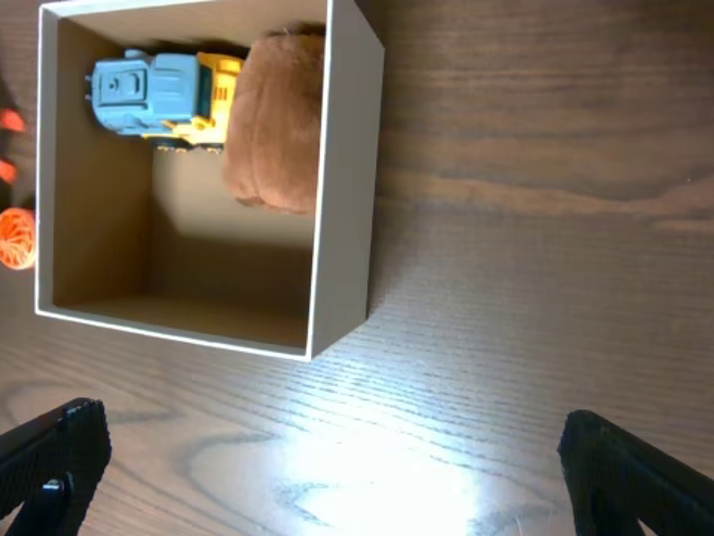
[request] How much approach distance remains between the fingertips and the brown plush toy located at [272, 139] (mm)?
[reply] approx. 188 mm
[request] how much do i slide the jaws over and up or down so they're lined up on the brown plush toy located at [272, 139]
Use mm.
[reply] left: 32 mm; up: 26 mm
